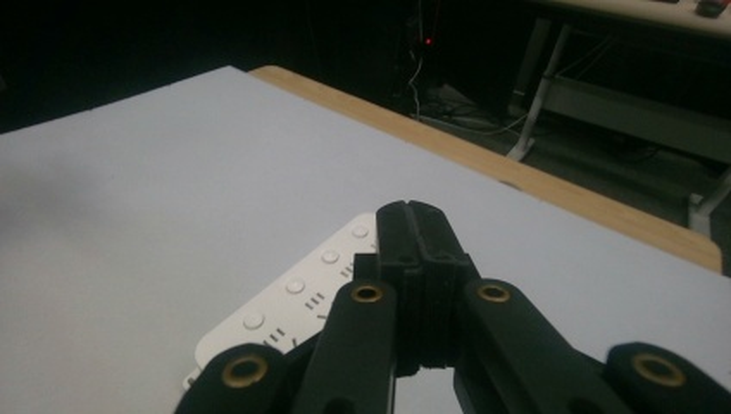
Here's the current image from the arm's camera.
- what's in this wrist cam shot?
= A closed black gripper is over a white panel with round bumps, on a pale table with a wooden edge in a dim room.
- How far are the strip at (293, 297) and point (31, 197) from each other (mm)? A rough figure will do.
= 336
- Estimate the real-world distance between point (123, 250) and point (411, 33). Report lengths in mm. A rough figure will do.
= 1998
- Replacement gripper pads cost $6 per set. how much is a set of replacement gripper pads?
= $6 per set
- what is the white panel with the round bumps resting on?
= It's resting on the pale tabletop.
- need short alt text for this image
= Black gripper over white panel on table
